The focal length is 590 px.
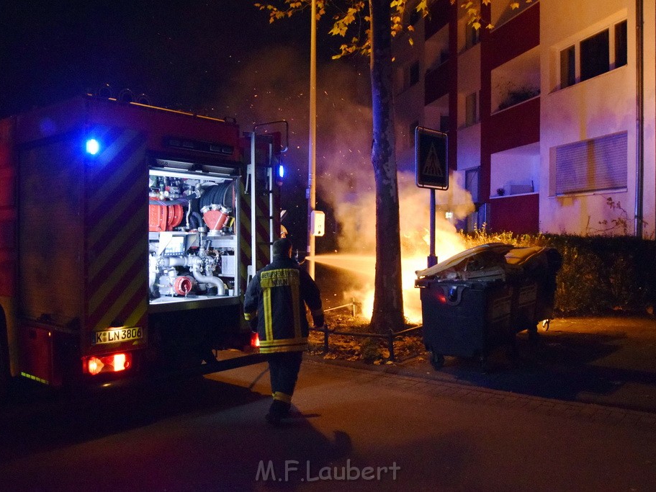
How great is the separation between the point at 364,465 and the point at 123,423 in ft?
8.04

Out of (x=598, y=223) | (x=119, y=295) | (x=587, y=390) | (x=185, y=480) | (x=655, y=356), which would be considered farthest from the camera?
(x=598, y=223)

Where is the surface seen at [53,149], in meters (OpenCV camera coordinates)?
(-2.38, -0.84, 5.10)

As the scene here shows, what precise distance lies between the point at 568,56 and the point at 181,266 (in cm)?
1318

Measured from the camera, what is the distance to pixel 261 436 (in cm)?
504

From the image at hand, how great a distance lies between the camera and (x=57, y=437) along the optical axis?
5.12 metres

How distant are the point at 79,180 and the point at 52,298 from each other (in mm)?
1107

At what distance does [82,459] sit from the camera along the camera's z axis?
4.55m

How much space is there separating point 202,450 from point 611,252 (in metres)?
9.27

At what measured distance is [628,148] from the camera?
13.1 metres

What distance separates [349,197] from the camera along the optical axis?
64.1 ft

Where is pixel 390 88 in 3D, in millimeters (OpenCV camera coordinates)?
(973, -2437, 9133)

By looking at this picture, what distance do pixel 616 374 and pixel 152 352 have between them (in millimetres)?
5146

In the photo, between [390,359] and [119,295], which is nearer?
[119,295]

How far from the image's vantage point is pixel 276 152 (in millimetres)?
6453

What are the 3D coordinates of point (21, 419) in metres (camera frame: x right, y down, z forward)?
(-2.96, 1.67, 5.67)

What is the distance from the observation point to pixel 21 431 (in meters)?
5.32

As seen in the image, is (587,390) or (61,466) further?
(587,390)

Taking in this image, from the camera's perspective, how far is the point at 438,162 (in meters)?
8.09

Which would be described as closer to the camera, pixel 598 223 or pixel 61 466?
pixel 61 466

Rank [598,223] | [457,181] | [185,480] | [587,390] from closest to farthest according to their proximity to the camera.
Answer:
[185,480] < [587,390] < [598,223] < [457,181]

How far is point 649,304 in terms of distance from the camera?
11.3 meters

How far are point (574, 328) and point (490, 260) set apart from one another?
10.9 ft
